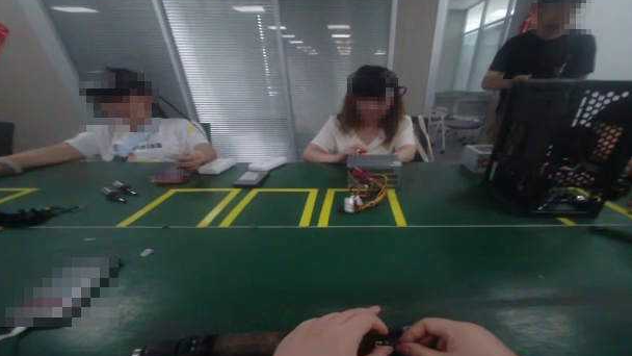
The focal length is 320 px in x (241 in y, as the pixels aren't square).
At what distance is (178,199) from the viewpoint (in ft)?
2.924

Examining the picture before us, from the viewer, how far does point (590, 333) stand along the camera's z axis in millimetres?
345

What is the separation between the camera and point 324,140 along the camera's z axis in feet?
4.659

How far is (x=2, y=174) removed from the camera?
1.190 meters

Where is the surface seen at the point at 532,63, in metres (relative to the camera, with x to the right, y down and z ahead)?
(1.121, -0.770, 1.720)

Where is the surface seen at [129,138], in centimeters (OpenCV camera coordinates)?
(-72.8, -19.2, 143.2)

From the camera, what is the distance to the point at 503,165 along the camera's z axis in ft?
2.677

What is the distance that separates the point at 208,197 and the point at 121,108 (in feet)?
2.745

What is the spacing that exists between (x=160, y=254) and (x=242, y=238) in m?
0.147

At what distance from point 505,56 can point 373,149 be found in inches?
43.91

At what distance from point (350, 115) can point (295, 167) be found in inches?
13.25

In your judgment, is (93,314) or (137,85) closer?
(93,314)

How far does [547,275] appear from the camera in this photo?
45.3 centimetres

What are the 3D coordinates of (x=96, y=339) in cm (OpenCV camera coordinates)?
(-26.8, 26.2, 38.1)

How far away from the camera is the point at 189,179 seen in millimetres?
1060

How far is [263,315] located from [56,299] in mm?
313

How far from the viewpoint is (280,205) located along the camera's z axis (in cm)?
80.8

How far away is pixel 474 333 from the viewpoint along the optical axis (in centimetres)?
26.5

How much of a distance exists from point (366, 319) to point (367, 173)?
1.936 feet
